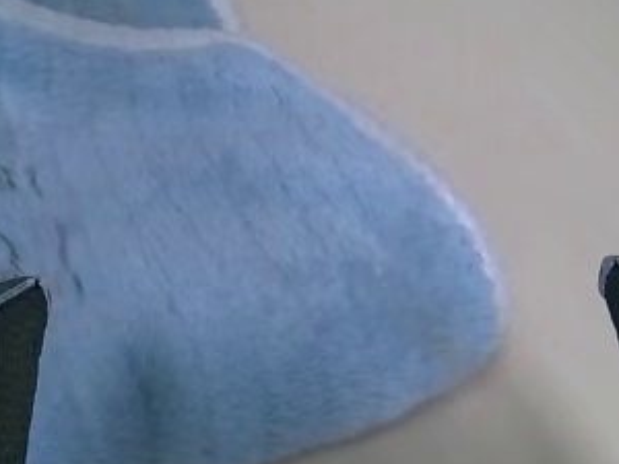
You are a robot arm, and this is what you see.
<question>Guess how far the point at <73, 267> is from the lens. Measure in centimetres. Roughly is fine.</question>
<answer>15cm</answer>
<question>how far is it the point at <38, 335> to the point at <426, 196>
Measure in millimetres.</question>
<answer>126mm</answer>
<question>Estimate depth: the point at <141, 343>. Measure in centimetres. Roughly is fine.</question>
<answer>16cm</answer>
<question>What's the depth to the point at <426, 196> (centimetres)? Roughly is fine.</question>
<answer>20cm</answer>
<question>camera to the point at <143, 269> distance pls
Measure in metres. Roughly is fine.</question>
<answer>0.16m</answer>
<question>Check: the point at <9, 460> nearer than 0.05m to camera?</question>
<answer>No</answer>
